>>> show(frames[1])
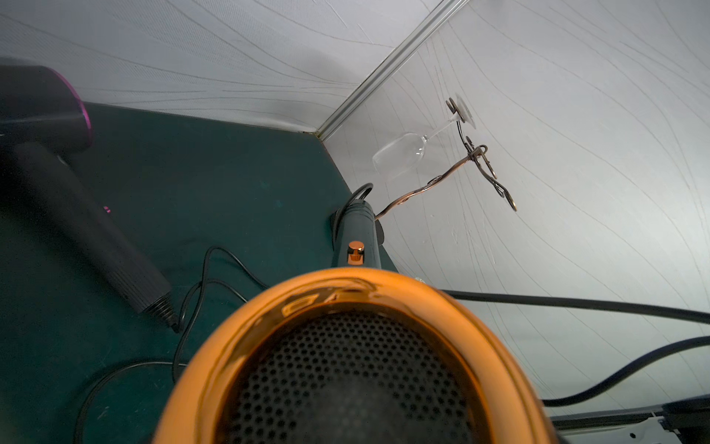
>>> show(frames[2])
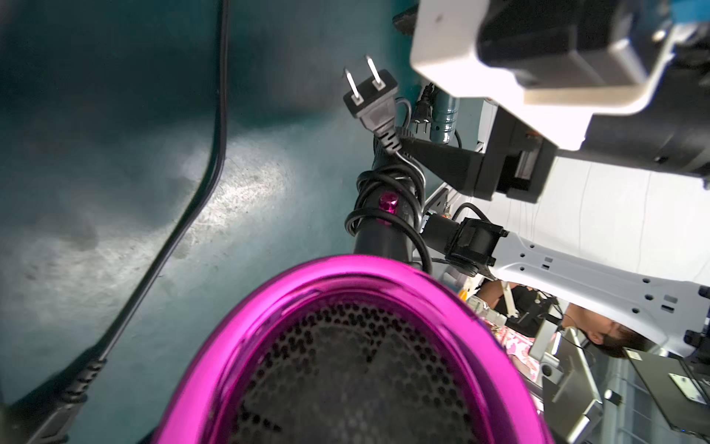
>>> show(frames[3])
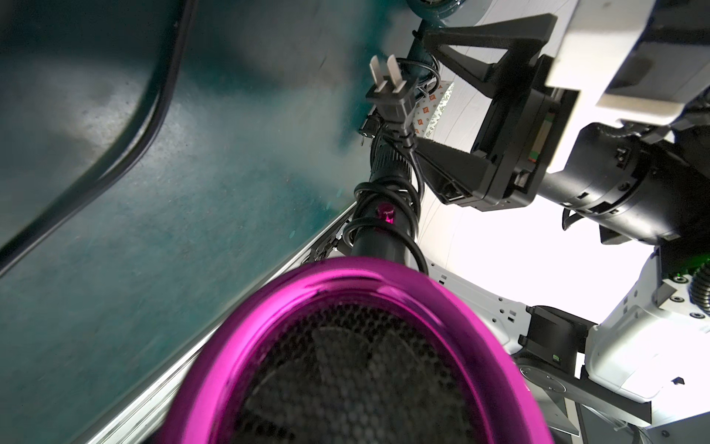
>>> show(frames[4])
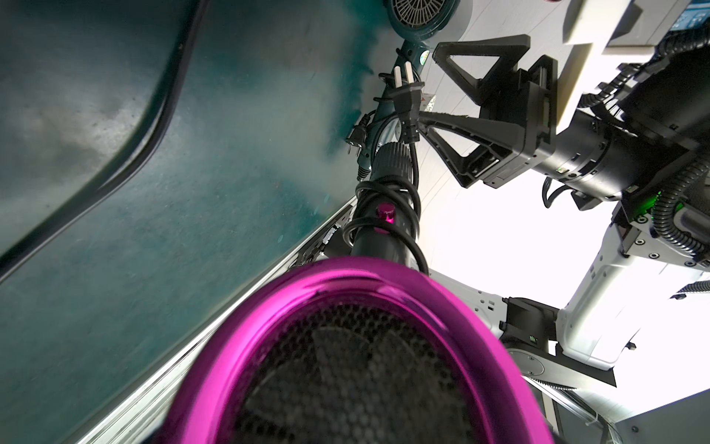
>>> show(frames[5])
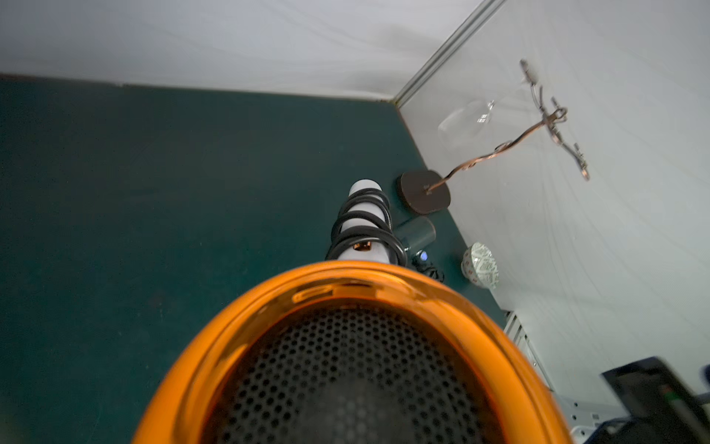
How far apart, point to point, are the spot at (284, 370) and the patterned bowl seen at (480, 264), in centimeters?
69.7
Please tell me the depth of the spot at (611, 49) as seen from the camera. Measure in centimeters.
50.3
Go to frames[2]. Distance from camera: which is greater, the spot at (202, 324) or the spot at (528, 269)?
spot at (528, 269)
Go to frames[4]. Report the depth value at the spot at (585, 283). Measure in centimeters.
29.6
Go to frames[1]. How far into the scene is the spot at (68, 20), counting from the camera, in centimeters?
24.4
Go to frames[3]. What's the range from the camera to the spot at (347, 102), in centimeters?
26.2
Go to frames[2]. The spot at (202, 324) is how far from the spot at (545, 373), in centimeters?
87.6
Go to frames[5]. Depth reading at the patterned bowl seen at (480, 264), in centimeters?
65.6
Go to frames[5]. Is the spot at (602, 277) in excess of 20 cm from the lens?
yes
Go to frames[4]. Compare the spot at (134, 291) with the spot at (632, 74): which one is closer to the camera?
spot at (134, 291)
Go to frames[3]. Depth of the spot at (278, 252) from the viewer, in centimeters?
30.2
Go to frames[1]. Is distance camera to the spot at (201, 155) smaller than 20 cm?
no
